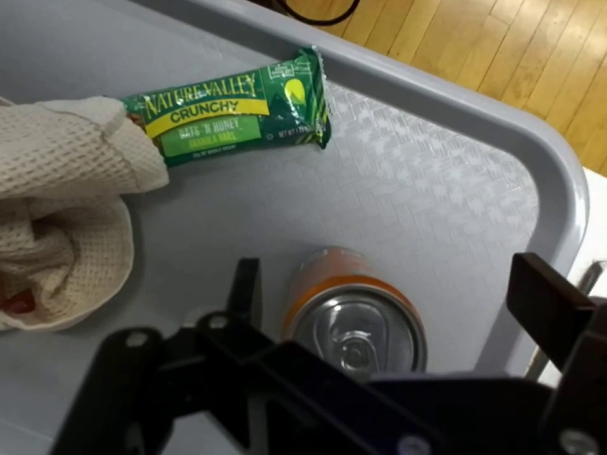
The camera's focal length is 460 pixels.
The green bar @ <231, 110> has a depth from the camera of 9.6 inches.
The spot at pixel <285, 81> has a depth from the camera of 9.6 inches.
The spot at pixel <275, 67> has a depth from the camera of 9.6 inches.
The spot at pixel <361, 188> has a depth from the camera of 10.6 inches.
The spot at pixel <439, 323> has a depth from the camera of 10.9 inches.
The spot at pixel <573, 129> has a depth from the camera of 43.5 inches.
